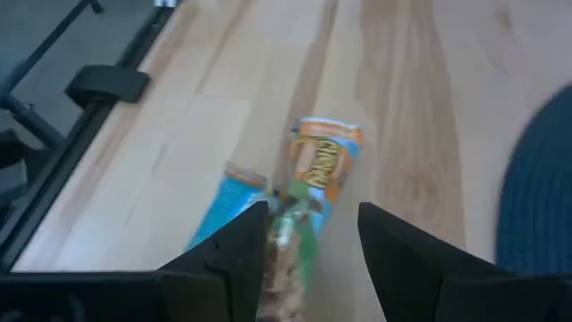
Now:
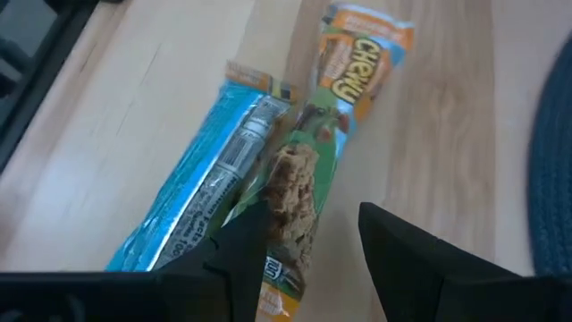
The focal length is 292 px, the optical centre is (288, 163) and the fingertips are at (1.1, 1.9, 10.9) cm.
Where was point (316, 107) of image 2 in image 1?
[293, 195]
